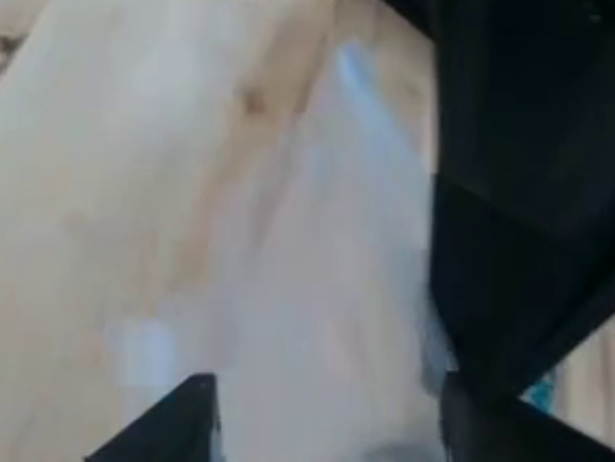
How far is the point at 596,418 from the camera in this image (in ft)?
1.382

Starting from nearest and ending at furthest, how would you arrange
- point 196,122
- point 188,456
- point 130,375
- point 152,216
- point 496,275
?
1. point 188,456
2. point 496,275
3. point 130,375
4. point 152,216
5. point 196,122

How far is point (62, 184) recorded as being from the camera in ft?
0.862

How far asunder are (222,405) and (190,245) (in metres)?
0.068

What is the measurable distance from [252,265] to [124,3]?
0.135 meters

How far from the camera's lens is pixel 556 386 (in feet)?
1.344

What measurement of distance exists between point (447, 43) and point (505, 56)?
0.037ft

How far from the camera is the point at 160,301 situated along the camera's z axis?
267mm

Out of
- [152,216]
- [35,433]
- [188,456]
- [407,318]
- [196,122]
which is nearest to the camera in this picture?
[188,456]

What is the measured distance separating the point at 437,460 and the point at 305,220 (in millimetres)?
131

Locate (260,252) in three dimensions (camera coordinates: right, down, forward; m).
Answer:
(-0.021, 0.010, 0.310)

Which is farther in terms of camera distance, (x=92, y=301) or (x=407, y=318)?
(x=407, y=318)

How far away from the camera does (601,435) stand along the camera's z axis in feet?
1.368

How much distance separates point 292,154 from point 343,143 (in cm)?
4.0

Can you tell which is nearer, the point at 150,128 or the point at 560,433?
the point at 560,433

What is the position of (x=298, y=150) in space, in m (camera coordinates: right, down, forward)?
(-0.005, -0.040, 0.356)

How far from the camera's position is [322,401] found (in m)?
0.296

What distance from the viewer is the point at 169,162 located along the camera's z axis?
299 mm

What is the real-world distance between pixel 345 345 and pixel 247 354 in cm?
5.6

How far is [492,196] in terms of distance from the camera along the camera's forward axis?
0.360ft

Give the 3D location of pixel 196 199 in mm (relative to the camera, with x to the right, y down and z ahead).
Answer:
(-48, -13, 300)

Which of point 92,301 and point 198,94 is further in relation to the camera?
point 198,94

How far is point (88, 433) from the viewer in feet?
0.745
